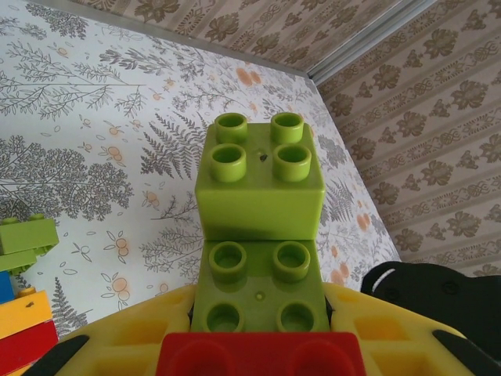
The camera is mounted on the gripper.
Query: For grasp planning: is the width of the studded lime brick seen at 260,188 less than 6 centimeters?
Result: yes
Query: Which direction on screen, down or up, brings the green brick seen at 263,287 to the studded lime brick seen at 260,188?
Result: up
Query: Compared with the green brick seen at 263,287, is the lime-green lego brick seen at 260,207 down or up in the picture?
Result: up
